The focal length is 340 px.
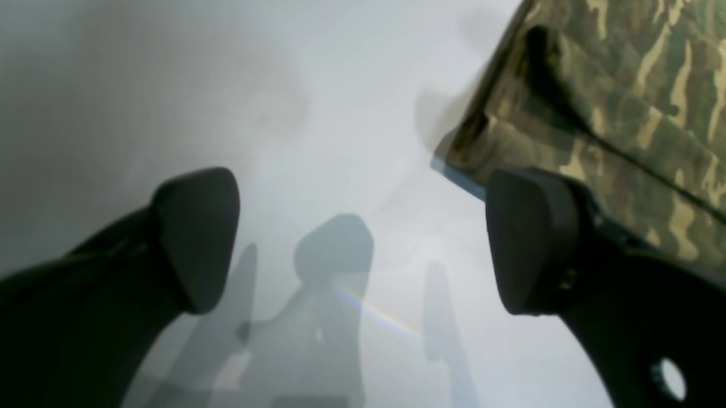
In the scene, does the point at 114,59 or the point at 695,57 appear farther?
the point at 695,57

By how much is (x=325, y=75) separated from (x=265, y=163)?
5.9 cm

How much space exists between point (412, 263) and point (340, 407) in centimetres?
7.6

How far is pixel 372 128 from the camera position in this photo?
186 millimetres

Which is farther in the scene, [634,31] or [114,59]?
[634,31]

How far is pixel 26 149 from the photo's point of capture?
0.15 meters

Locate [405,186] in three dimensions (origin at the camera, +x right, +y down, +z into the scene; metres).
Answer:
(0.023, -0.009, 0.183)

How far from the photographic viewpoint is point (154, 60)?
0.561 ft

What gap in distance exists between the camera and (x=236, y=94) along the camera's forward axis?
17.5 cm

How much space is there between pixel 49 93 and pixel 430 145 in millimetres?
185

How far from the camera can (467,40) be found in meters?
0.21

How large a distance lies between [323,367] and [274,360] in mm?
22

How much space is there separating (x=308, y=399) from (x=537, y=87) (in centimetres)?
21.4

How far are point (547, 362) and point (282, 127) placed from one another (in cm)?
18.6

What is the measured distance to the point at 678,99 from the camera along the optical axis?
231mm

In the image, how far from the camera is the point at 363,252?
0.17m

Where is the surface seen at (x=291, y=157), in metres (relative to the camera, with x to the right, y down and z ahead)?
(-0.036, -0.023, 0.174)

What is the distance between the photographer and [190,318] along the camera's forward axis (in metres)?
0.15

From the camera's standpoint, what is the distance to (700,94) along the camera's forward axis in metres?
0.24

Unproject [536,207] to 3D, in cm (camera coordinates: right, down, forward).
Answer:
(3.6, 0.1, 7.0)
